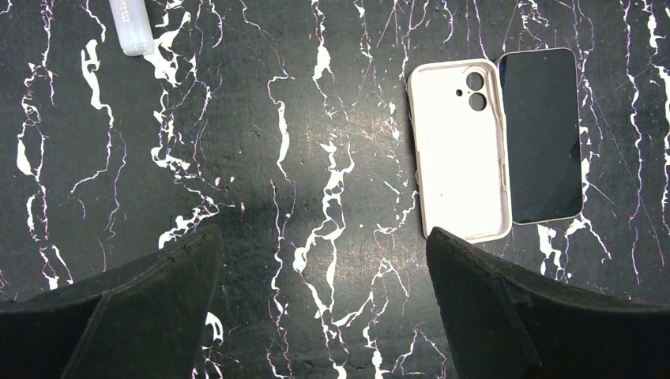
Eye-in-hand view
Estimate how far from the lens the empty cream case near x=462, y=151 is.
11.3 inches
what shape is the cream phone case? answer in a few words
rectangle with rounded corners
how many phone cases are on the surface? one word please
one
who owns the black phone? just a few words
can't tell from the photo
